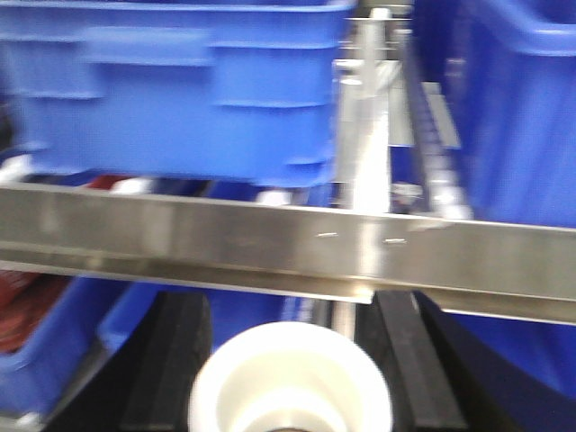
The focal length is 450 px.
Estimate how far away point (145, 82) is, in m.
0.37
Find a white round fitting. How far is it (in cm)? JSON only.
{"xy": [292, 369], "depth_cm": 10.7}
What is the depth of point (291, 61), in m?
0.35
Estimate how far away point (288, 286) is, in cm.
41.9
